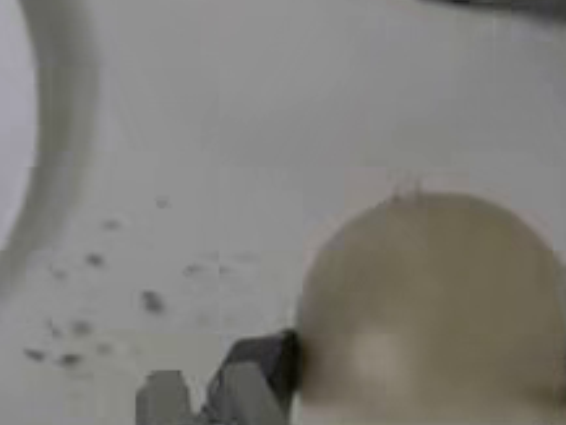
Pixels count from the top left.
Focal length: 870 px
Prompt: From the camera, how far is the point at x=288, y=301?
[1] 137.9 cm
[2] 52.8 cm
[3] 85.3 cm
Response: [2] 52.8 cm

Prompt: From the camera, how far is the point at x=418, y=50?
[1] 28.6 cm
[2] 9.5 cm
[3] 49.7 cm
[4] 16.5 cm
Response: [3] 49.7 cm

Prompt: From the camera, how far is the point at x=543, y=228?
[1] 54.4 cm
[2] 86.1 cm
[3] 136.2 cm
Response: [1] 54.4 cm

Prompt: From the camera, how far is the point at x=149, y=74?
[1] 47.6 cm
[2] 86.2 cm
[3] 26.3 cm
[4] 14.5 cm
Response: [1] 47.6 cm

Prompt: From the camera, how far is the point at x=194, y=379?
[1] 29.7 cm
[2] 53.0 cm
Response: [2] 53.0 cm

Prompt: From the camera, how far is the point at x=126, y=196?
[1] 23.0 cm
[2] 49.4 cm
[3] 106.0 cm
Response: [2] 49.4 cm

